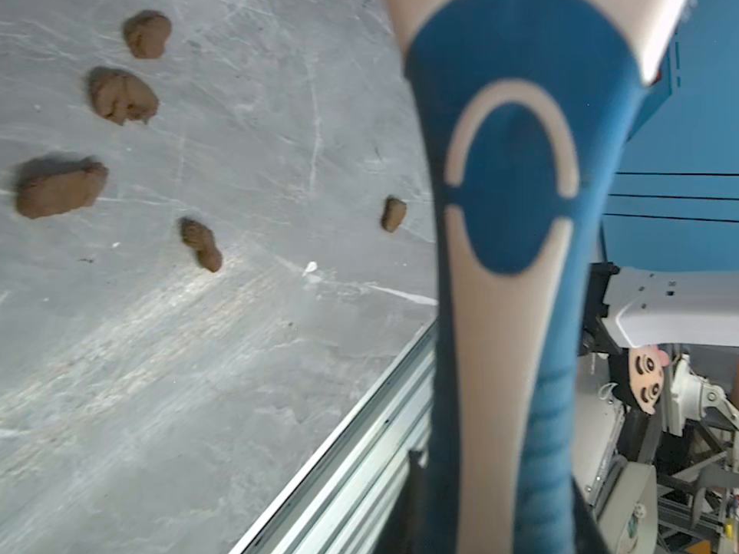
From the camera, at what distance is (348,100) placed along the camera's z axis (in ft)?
1.320

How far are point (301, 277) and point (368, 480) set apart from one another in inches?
7.42

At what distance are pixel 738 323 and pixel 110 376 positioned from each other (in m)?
0.431

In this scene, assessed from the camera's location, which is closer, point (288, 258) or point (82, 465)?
point (82, 465)

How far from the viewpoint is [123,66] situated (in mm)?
296

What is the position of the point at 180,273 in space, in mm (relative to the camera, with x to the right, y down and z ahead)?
(-103, -5, 335)

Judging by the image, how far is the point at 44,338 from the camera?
0.296 m

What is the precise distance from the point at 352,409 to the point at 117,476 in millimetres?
168

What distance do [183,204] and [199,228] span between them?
1.5cm

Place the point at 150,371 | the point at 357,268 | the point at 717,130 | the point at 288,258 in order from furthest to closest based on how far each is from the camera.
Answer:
the point at 717,130
the point at 357,268
the point at 288,258
the point at 150,371

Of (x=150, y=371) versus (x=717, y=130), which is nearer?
(x=150, y=371)

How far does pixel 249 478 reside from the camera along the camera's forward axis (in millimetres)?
389

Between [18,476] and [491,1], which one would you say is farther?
[18,476]

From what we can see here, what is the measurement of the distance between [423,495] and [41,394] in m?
0.281

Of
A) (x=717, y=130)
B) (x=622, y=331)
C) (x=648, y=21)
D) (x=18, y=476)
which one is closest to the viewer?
(x=648, y=21)

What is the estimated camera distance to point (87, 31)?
0.283 metres

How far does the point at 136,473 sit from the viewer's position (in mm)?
337

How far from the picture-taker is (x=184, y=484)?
35.8cm

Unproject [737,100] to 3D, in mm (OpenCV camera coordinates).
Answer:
(493, -219, 581)

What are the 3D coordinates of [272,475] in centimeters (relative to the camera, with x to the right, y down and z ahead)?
(-6.0, 12.5, 40.4)

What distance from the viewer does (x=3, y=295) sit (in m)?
0.282

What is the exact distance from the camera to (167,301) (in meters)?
0.332

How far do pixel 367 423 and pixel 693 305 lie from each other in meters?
0.296
